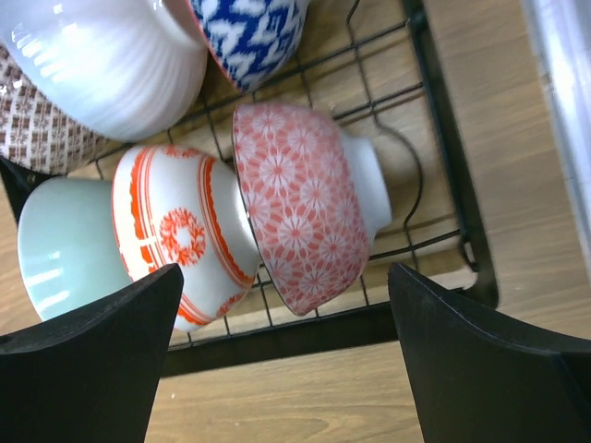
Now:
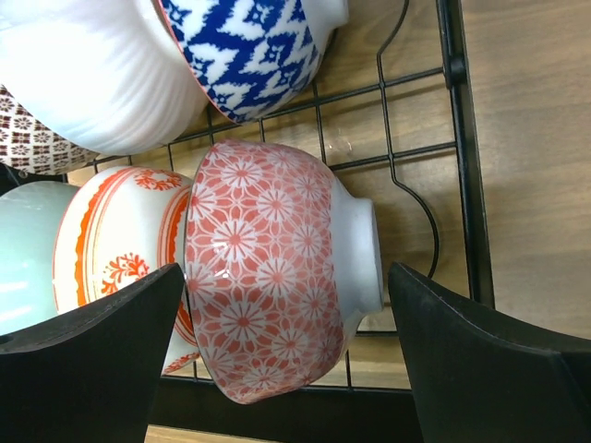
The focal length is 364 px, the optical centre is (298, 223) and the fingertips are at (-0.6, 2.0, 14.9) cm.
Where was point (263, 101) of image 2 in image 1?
[264, 68]
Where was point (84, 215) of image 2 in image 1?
[130, 185]
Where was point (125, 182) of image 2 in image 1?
[155, 154]
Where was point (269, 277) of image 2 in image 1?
[310, 194]
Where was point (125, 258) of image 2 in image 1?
[175, 213]
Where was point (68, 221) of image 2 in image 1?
[118, 192]
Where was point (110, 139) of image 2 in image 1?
[128, 125]
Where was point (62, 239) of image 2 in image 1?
[117, 207]
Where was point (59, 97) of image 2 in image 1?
[86, 89]
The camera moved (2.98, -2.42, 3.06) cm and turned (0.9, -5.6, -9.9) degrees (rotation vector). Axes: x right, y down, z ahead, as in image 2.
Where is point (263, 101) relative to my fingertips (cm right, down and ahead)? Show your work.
Match in image 1: (264, 68)
Lens distortion: small
With the camera's turn undone = (264, 68) rotated by (-0.9, 5.6, 9.9) degrees = (326, 74)
Disparity in x = 326 - 263 = 63 px
Pixels from centre = 326 - 298 = 28 px
Depth = (focal length × move right - pixels from centre × move ahead) / disparity = (364 × 2.98 - 28 × 3.06) / 63 = (1084.72 - 85.68) / 63 = 999.04 / 63 = 15.9 cm
Right of the camera = (x - centre x) × depth / focal length = (263 - 298) × 15.9 / 364 = -1.5 cm
Down from the camera = (y - centre y) × depth / focal length = (101 - 223) × 15.9 / 364 = -5.3 cm
Offset = (right, down, depth) - fingertips = (-1.5, -5.3, 15.9) - (-0.6, 2.0, 14.9) = (-0.9, -7.3, 1.0) cm
Between the fingers? no
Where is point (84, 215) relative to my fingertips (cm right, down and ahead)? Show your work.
Match in image 1: (130, 185)
Lens distortion: small
With the camera's turn undone = (130, 185) rotated by (-0.9, 5.6, 9.9) degrees = (180, 168)
Disparity in x = 180 - 84 = 96 px
Pixels from centre = 180 - 298 = -118 px
Depth = (focal length × move right - pixels from centre × move ahead) / disparity = (364 × 2.98 - (-118) × 3.06) / 96 = (1084.72 - (-361.08)) / 96 = 1445.8 / 96 = 15.1 cm
Right of the camera = (x - centre x) × depth / focal length = (84 - 298) × 15.1 / 364 = -8.9 cm
Down from the camera = (y - centre y) × depth / focal length = (215 - 223) × 15.1 / 364 = -0.3 cm
Offset = (right, down, depth) - fingertips = (-8.9, -0.3, 15.1) - (-0.6, 2.0, 14.9) = (-8.3, -2.3, 0.2) cm
Between the fingers? no
